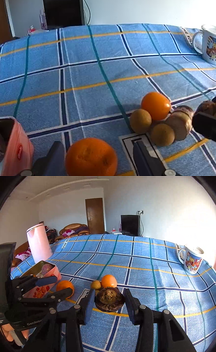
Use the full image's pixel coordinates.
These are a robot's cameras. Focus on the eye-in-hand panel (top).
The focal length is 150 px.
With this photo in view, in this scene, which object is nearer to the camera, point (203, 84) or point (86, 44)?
point (203, 84)

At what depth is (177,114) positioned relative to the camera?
156mm

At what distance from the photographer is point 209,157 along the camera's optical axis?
13.7cm

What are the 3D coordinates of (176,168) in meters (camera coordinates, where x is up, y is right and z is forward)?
(-0.082, 0.076, 0.131)

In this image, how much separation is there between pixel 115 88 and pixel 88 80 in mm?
53

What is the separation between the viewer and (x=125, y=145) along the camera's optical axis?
0.158m

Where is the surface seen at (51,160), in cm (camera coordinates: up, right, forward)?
(-4.6, -3.6, 8.4)

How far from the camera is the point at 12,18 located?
125.16 inches

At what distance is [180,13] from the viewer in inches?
39.04

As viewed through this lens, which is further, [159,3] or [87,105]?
[159,3]

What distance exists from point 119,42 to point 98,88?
16.5 cm

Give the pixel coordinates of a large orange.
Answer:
(91, 162)

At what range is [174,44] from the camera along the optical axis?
389mm

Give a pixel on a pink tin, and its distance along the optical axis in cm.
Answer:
[17, 147], 11.3 cm

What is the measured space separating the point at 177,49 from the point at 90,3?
56.63 inches

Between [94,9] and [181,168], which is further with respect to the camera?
[94,9]

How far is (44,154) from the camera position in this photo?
144mm

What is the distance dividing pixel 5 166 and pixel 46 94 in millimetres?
159

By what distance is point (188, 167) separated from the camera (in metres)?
0.131
